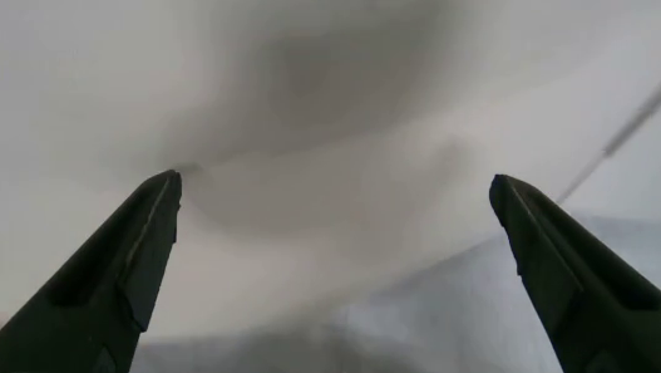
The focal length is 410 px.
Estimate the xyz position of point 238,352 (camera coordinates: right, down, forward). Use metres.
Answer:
(-0.174, 0.314, 0.764)

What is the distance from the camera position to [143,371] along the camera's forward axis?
0.81 metres

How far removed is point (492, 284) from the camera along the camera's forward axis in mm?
679

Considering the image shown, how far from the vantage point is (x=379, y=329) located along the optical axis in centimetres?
70.6

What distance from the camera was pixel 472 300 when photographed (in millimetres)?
681

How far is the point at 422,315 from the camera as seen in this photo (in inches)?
27.35

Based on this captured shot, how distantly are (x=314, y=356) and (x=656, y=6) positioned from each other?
26.27 inches

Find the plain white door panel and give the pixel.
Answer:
(310,83)

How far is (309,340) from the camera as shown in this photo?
734mm

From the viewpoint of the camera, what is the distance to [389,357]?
68.9cm

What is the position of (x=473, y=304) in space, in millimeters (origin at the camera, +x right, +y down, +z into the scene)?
(232, 192, 678)

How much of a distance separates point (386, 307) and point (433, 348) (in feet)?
0.32

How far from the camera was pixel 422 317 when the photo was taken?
0.69 m

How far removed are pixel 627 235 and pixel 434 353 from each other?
1.131 feet
